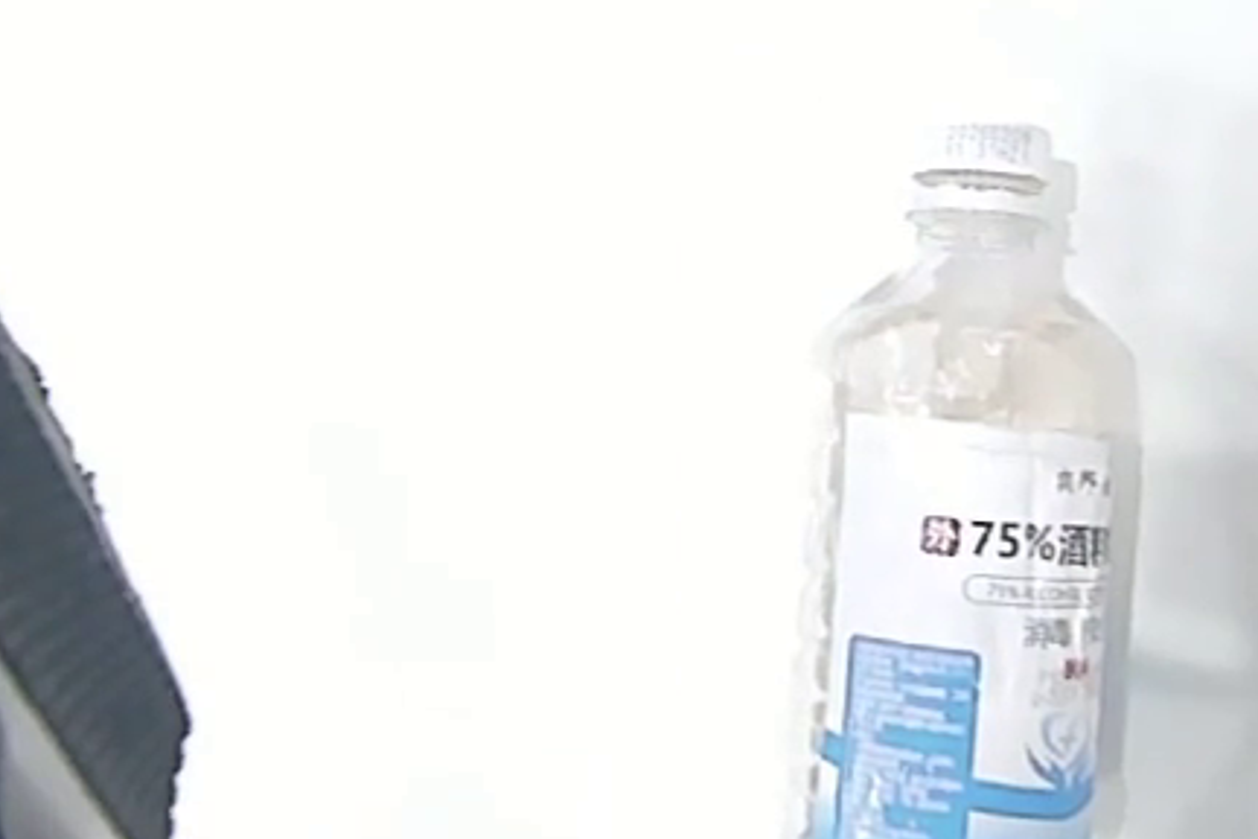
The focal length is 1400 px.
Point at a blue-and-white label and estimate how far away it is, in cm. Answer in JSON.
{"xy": [968, 619], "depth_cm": 26.8}
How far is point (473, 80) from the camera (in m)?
0.364
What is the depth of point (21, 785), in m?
0.081
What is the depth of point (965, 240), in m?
0.292
